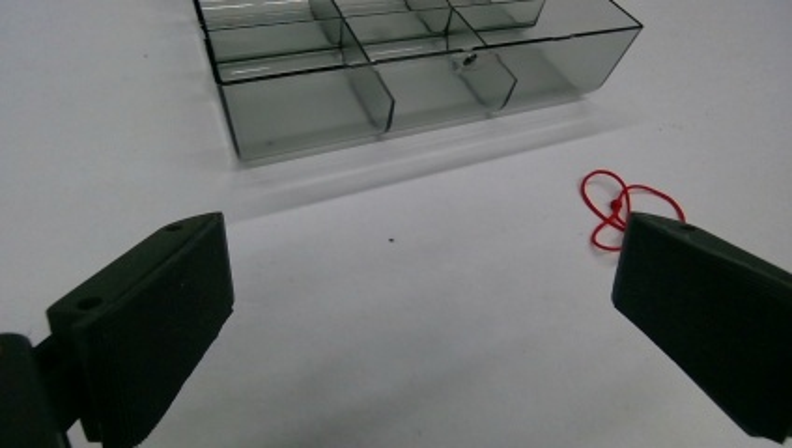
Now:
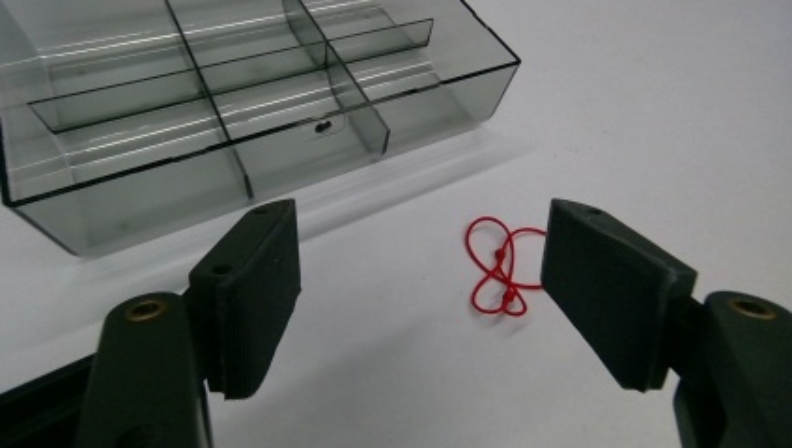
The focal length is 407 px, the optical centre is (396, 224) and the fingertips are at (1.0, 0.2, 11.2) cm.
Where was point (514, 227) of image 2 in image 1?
[629, 182]
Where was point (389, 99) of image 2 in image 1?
[525, 44]
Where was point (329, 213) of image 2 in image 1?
[452, 155]
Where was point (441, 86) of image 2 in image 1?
[572, 39]
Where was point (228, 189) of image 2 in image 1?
[357, 125]
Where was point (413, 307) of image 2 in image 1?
[537, 240]
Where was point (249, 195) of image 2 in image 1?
[386, 128]
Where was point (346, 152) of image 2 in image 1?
[463, 106]
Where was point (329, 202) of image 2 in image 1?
[451, 146]
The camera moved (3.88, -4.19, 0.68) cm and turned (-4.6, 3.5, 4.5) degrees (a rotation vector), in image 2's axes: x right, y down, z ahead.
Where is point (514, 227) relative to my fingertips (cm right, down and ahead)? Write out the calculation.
Same point in image 1: (629, 182)
Lens distortion: small
Corrected for the turn = (629, 182) rotated by (4.6, -3.5, -4.5) degrees = (595, 134)
Shift in y = 134 - 227 = -93 px
Pixels from centre = 134 - 224 = -90 px
Depth = (focal length × move down - pixels from centre × move ahead) / shift = (407 × (-4.19) - (-90) × 0.68) / (-93) = (-1705.33 - (-61.2)) / (-93) = -1644.13 / (-93) = 17.7 cm
Right of the camera = (x - centre x) × depth / focal length = (514 - 396) × 17.7 / 407 = 5.1 cm
Down from the camera = (y - centre y) × depth / focal length = (227 - 224) × 17.7 / 407 = 0.1 cm
From the fingertips = (right, down, depth) - fingertips = (5.1, 0.1, 17.7) - (1.0, 0.2, 11.2) = (4.1, -0.1, 6.5) cm
Would closing now pinch that exact spot? no
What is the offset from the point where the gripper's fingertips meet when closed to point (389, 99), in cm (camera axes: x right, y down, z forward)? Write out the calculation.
Same point in image 1: (525, 44)
Lens distortion: small
Corrected for the turn = (525, 44) rotated by (4.6, -3.5, -4.5) degrees = (487, -2)
Shift in y = -2 - 99 = -101 px
Pixels from centre = -2 - 224 = -226 px
Depth = (focal length × move down - pixels from centre × move ahead) / shift = (407 × (-4.19) - (-226) × 0.68) / (-101) = (-1705.33 - (-153.68)) / (-101) = -1551.65 / (-101) = 15.4 cm
Right of the camera = (x - centre x) × depth / focal length = (389 - 396) × 15.4 / 407 = -0.3 cm
Down from the camera = (y - centre y) × depth / focal length = (99 - 224) × 15.4 / 407 = -4.7 cm
From the fingertips = (right, down, depth) - fingertips = (-0.3, -4.7, 15.4) - (1.0, 0.2, 11.2) = (-1.3, -4.9, 4.2) cm
Would closing now pinch that exact spot? no
